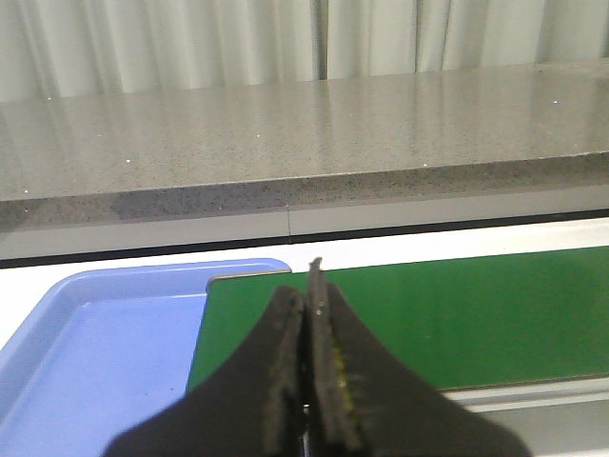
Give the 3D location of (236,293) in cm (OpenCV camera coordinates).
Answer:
(-6.0, 7.6, 40.8)

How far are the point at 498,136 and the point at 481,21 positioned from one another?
0.65 m

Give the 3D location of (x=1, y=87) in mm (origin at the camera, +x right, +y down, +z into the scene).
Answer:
(-689, -272, 1065)

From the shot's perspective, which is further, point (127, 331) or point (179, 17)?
point (179, 17)

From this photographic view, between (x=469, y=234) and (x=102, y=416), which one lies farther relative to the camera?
(x=469, y=234)

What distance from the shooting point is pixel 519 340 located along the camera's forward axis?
1.098 feet

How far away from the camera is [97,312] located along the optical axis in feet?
1.64

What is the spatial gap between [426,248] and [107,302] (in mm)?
375

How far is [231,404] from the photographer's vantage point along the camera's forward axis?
69 mm

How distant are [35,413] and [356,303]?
0.906 ft

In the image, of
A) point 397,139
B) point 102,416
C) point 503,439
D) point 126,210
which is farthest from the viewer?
point 397,139

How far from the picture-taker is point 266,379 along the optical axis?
7.5cm

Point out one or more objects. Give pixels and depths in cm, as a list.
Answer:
- blue tray (95, 361): 43.2 cm

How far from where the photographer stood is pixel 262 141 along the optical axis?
727 millimetres

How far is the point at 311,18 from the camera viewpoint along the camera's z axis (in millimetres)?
1120

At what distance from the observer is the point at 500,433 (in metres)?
0.06

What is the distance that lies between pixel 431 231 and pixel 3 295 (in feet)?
1.73

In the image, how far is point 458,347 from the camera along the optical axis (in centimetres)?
33.3
